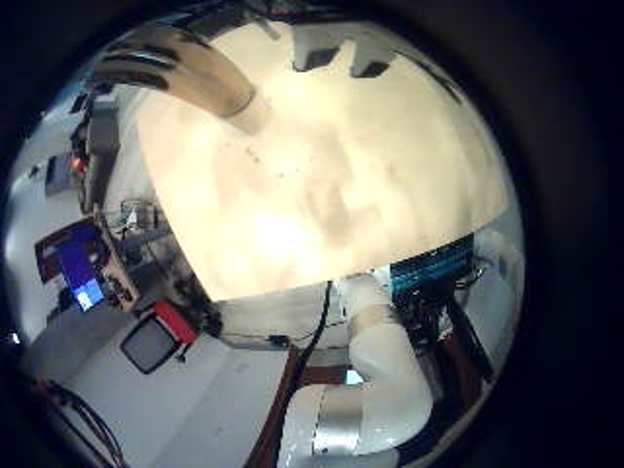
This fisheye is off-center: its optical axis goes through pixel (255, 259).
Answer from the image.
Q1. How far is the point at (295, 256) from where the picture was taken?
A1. Depth: 28.9cm.

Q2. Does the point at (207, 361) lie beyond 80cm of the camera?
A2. yes

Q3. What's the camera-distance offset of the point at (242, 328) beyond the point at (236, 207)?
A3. That's about 130.5cm.

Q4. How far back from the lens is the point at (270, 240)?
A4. About 29.5cm from the camera.

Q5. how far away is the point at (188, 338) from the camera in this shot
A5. Looks like 112.1cm.

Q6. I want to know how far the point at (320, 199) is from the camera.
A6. The camera is 23.0cm from the point at (320, 199).

